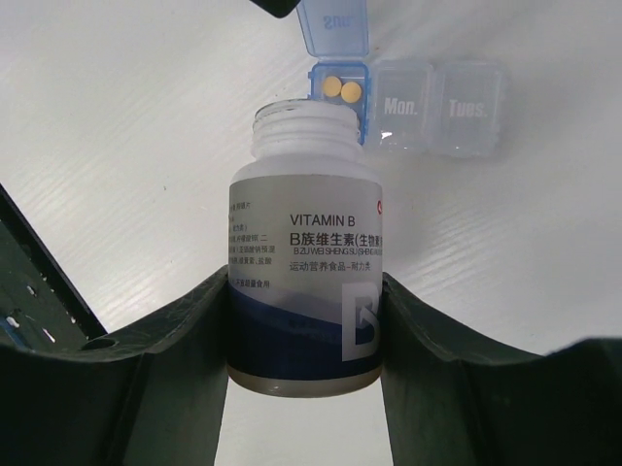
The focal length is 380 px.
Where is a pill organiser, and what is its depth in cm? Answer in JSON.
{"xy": [415, 109], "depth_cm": 16.9}
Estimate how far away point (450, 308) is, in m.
0.213
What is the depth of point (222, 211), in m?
0.229
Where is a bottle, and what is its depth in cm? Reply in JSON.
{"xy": [305, 204], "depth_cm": 10.3}
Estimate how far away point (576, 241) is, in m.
0.189
